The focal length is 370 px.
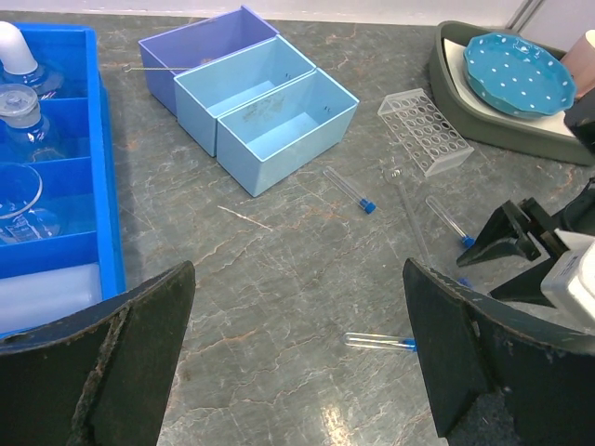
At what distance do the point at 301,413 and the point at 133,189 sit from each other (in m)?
0.297

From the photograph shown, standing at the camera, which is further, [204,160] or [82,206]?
[204,160]

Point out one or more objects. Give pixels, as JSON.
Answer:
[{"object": "clear tube rack", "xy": [423, 130]}]

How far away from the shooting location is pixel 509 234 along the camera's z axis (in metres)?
0.349

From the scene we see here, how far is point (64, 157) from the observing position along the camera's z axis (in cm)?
39.6

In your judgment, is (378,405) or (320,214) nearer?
(378,405)

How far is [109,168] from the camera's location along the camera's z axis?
367 millimetres

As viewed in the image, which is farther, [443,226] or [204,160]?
[443,226]

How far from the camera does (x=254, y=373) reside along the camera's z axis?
1.121ft

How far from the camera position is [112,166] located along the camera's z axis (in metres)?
0.412

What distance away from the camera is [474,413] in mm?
90

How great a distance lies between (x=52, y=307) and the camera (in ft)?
0.923

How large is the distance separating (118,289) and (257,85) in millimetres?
362

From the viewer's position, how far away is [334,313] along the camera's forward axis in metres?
0.389

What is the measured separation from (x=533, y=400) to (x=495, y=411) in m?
0.016

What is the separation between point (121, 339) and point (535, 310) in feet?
1.631

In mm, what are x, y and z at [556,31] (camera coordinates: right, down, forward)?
(556, -424, 791)

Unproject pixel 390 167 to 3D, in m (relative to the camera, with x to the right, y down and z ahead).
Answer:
(0.125, -0.080, 0.516)
